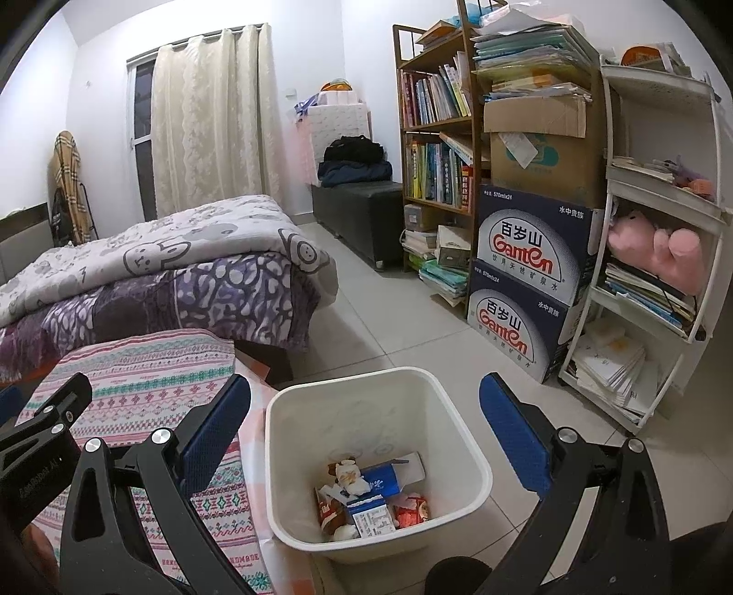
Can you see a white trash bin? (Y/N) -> Y
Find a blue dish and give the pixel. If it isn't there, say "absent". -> absent
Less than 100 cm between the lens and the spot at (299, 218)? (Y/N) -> N
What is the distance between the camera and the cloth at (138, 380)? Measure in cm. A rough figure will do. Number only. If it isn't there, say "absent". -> 34
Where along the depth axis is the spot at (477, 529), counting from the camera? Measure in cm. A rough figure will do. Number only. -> 36
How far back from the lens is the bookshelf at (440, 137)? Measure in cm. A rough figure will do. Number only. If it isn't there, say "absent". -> 89
